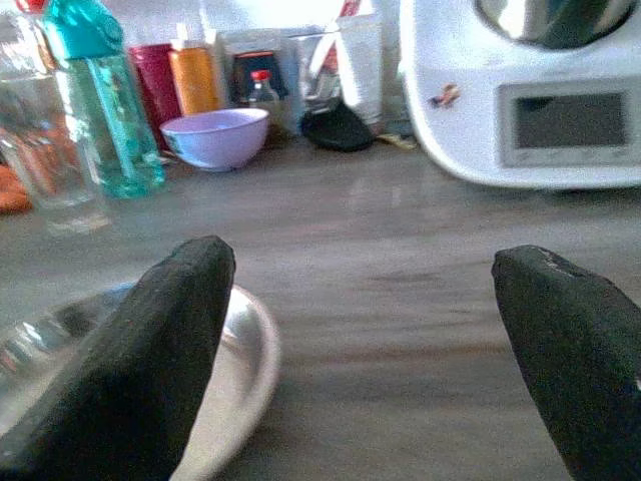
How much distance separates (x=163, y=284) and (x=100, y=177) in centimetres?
39.9

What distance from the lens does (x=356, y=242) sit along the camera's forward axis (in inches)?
12.09

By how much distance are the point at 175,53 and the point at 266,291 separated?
425mm

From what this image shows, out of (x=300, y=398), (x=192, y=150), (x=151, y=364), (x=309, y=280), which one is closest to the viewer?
(x=151, y=364)

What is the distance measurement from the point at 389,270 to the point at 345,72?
35.9cm

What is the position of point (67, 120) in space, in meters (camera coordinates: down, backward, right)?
(-0.105, -0.368, -0.230)

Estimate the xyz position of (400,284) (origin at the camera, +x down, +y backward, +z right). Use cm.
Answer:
(3.0, -25.4, 5.0)

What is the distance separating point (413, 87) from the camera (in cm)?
38.0

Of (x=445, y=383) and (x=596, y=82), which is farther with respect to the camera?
(x=596, y=82)

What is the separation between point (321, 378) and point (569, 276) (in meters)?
0.134

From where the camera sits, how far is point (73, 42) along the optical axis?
1.269ft

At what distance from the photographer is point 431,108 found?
0.368m

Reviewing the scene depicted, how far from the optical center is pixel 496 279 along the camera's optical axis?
104 mm

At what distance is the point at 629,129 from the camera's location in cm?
32.2

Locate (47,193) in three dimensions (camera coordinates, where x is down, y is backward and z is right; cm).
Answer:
(-3.8, -36.4, -24.5)

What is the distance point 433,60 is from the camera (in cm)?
37.9

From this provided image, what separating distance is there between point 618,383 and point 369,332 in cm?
16.0

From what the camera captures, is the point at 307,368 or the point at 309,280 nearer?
the point at 307,368

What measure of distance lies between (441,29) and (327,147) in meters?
0.207

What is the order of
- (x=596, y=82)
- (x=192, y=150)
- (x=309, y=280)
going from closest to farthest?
(x=309, y=280), (x=596, y=82), (x=192, y=150)

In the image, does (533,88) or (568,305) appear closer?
(568,305)

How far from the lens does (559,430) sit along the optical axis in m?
0.075

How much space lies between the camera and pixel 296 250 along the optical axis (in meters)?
0.304
